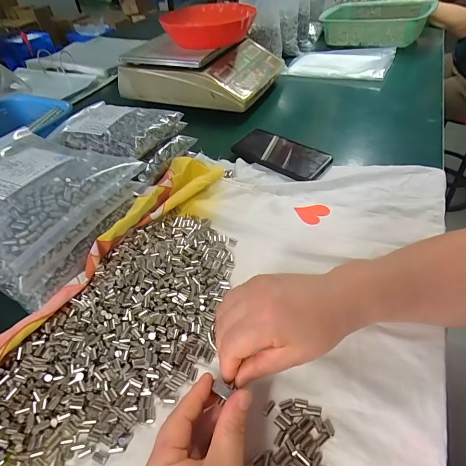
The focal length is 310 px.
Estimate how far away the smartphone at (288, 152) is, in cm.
53.4
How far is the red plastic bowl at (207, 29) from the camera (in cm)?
70.9
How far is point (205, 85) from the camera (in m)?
0.711
